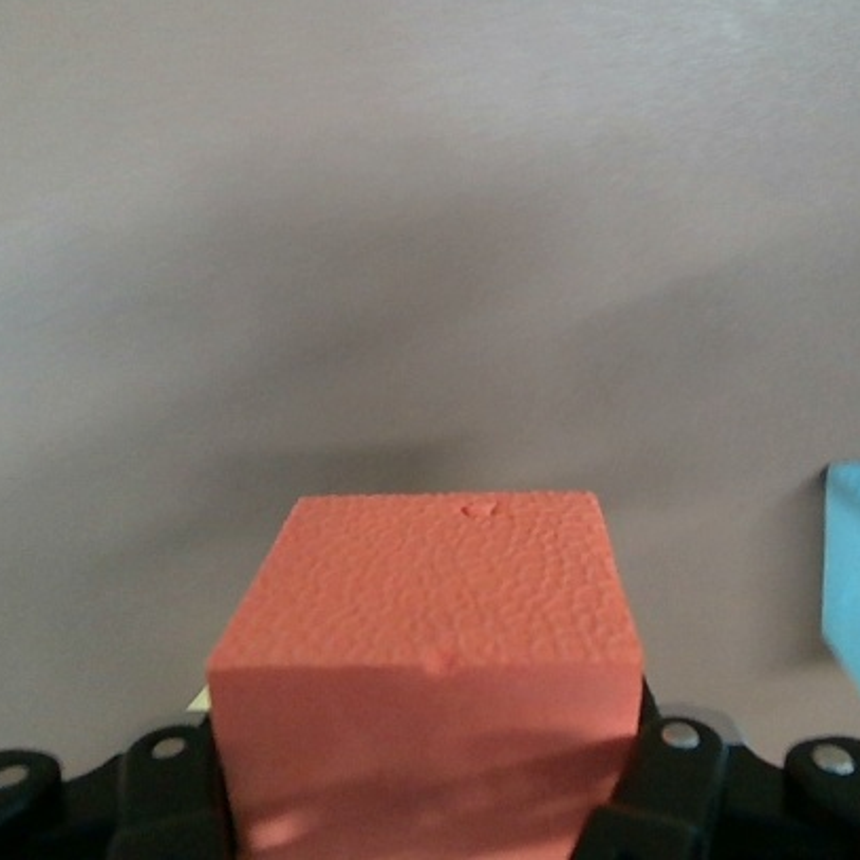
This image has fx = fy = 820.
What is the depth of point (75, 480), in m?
0.255
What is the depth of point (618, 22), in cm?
22.0
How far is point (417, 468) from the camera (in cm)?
25.4
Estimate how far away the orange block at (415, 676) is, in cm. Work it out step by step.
Physical size ≈ 5.9 cm
Endpoints: (208, 676), (641, 676)
Apparent size = 641 - 208 = 433 px
Distance from the camera = focal length · physical size / apparent size = 820 · 5.9 / 433 = 11.2 cm
